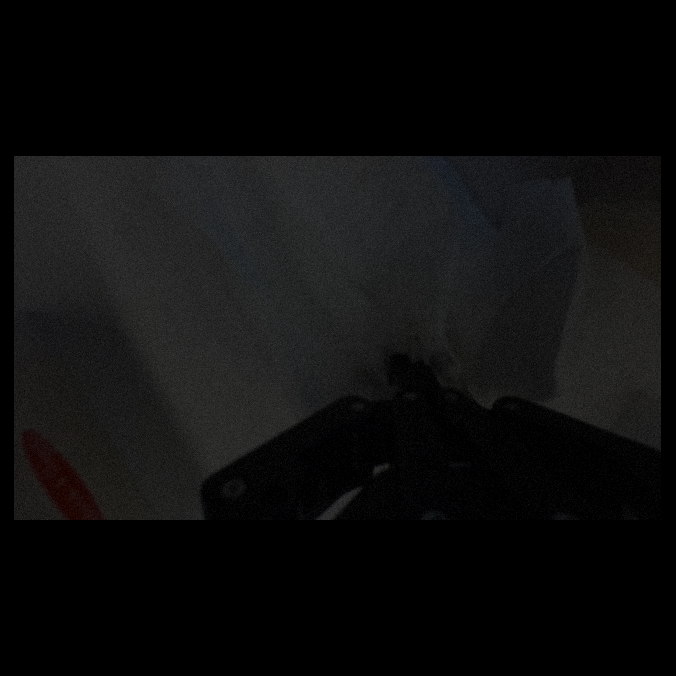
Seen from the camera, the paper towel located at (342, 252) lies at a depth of 6 inches.
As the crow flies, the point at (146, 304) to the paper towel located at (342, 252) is 3 inches.
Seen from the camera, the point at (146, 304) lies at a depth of 6 inches.
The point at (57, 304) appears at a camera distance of 6 inches.
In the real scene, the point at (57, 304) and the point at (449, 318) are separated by 6 inches, point to point.
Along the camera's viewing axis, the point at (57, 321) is 6 inches out.
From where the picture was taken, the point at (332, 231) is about 6 inches away.
